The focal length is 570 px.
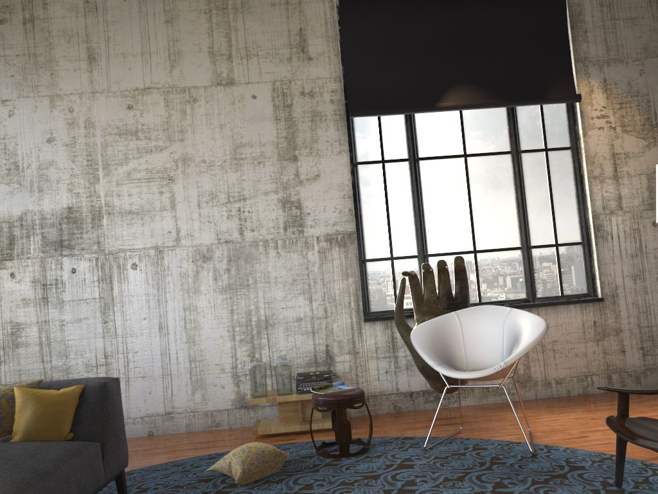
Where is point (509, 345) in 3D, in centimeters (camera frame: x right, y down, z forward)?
(142, 63, 448)

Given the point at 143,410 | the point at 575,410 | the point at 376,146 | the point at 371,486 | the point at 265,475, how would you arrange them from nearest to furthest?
the point at 371,486
the point at 265,475
the point at 575,410
the point at 143,410
the point at 376,146

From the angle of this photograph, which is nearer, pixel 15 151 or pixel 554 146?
pixel 15 151

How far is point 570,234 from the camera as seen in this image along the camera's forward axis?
6.10 m

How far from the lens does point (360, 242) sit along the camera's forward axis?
596 centimetres

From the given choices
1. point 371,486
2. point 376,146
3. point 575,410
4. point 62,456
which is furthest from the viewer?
point 376,146

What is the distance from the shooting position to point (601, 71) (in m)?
6.13

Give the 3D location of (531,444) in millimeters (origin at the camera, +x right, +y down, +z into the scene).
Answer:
(1475, 1303, 4156)

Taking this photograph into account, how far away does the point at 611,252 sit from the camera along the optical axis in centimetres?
600

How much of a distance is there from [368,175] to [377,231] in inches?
23.8

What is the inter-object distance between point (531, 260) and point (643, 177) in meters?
1.49

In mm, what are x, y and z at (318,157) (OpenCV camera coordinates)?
(-110, -1117, 5926)

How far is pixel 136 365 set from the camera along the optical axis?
5.69 meters

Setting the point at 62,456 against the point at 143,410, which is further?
the point at 143,410

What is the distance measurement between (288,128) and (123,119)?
1.70 metres

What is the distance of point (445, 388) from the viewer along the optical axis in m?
4.30

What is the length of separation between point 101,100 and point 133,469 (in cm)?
368

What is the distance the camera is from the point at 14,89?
582cm

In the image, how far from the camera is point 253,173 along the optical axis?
5.88 m

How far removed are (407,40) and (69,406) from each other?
484cm

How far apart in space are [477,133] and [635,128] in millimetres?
1682

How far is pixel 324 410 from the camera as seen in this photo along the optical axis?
170 inches

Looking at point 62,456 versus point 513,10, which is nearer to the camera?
point 62,456
